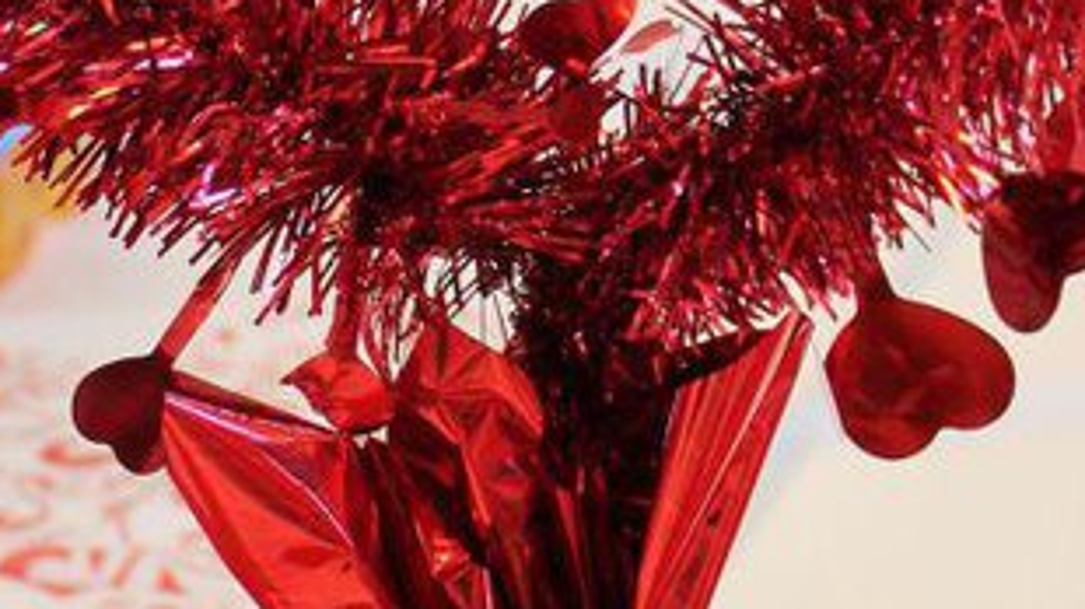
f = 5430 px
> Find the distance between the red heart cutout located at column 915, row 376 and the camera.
63.6 centimeters
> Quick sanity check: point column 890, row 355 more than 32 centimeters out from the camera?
Yes
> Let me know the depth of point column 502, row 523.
66.0 centimeters
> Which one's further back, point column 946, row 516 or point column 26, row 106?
Point column 946, row 516
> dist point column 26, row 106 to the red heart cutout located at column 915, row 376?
10.9 centimeters
